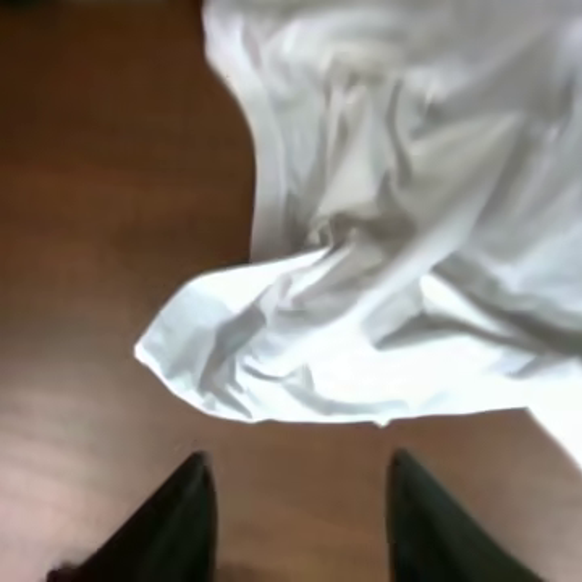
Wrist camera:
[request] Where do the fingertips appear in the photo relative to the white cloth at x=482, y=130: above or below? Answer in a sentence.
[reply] The fingertips appear below the white cloth at x=482, y=130 in the photo.
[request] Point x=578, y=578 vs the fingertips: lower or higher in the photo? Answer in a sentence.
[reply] Point x=578, y=578 is lower in the photo.
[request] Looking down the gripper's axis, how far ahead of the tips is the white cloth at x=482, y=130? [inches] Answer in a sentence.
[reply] Along the gripper's pointing direction, the white cloth at x=482, y=130 lies ahead of the fingertips by 11.1 inches.
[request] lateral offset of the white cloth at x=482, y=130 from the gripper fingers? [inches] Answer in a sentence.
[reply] Laterally, the white cloth at x=482, y=130 lies away from the gripper tips by 4.5 inches to the right.
